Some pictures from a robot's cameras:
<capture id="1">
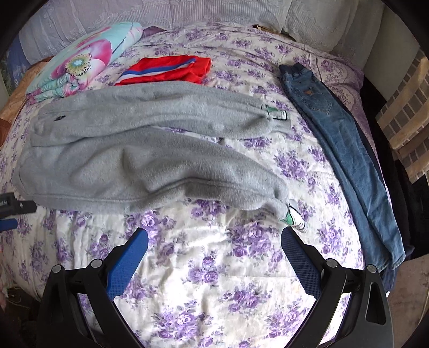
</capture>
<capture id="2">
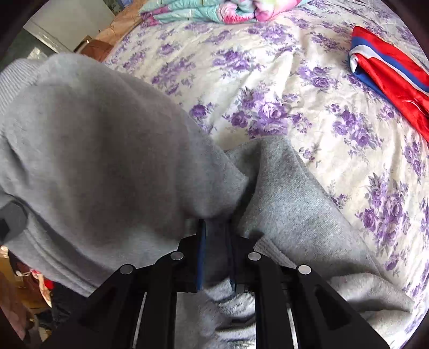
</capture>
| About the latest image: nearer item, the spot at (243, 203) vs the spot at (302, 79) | the spot at (243, 203) |
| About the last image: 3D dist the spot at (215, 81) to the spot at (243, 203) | 13.5 centimetres |
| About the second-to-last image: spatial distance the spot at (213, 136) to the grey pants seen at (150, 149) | 11.5 centimetres |
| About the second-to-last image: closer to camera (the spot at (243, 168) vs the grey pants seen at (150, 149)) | the spot at (243, 168) |
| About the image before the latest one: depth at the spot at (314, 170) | 29.6 centimetres |
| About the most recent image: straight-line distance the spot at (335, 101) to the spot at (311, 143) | 6.4 centimetres |
